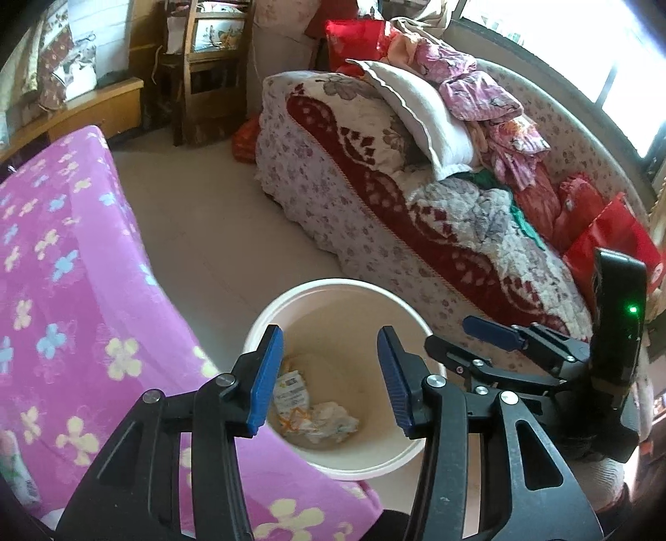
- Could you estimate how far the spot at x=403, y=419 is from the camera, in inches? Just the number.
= 2.7
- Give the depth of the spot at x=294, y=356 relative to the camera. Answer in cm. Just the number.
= 50.3
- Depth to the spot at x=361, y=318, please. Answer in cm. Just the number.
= 40.6
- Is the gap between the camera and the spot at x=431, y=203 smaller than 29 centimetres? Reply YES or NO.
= NO
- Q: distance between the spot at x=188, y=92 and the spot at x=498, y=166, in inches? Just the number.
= 50.7
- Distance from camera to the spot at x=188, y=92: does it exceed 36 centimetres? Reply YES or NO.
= YES
